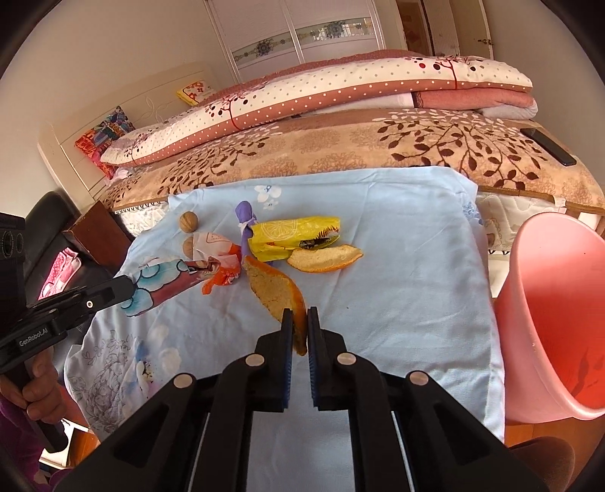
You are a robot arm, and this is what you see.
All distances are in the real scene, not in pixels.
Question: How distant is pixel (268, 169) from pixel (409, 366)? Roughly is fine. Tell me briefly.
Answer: The estimated distance from pixel (268, 169) to pixel (409, 366) is 40 centimeters.

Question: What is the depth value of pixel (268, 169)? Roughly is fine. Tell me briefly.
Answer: In camera coordinates, pixel (268, 169) has a depth of 42 centimeters.

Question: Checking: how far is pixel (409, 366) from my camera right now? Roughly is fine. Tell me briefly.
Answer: The z-distance from the camera to pixel (409, 366) is 14 centimeters.

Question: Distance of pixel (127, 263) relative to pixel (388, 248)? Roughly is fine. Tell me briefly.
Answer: The distance from pixel (388, 248) to pixel (127, 263) is 41 centimeters.

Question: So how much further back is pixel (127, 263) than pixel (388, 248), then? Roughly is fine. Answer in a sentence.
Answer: Relative to the camera, pixel (127, 263) is deeper than pixel (388, 248) by 11 centimeters.

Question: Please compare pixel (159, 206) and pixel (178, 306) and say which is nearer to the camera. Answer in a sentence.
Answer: In this photo, of pixel (159, 206) and pixel (178, 306), the one closer to the camera is pixel (178, 306).

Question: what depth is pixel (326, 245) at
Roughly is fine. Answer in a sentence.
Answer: From where the picture was taken, pixel (326, 245) is about 24 centimeters away.

